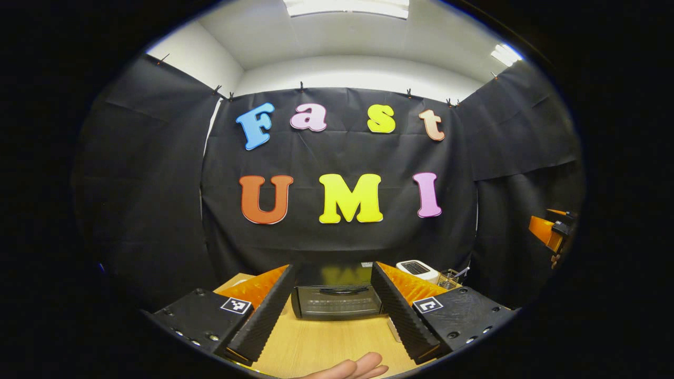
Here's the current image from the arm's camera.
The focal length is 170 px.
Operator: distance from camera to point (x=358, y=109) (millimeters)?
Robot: about 926 millimeters
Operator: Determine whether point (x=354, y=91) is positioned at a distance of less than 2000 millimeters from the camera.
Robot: yes
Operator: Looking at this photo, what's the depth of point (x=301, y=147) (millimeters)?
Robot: about 897 millimeters
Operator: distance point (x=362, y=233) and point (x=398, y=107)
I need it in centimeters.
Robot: about 93.7 centimeters
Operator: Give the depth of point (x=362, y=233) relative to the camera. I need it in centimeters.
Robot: about 83.1 centimeters
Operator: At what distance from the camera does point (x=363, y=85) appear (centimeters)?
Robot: about 96.7 centimeters
